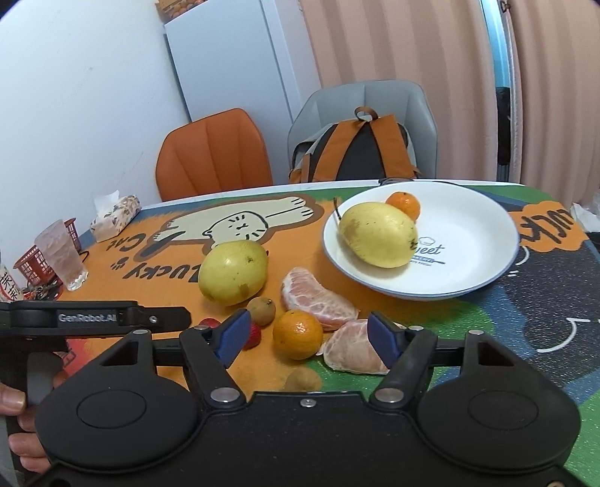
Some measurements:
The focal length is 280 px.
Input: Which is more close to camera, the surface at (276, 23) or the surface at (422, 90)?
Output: the surface at (422, 90)
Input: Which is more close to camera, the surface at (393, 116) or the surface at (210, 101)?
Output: the surface at (393, 116)
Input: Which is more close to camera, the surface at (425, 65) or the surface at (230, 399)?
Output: the surface at (230, 399)
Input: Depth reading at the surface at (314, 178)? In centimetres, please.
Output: ~70.9 cm
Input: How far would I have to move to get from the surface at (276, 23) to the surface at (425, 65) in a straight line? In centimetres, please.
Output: ~76.6 cm
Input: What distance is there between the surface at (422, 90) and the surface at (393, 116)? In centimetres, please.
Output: ~14.1 cm
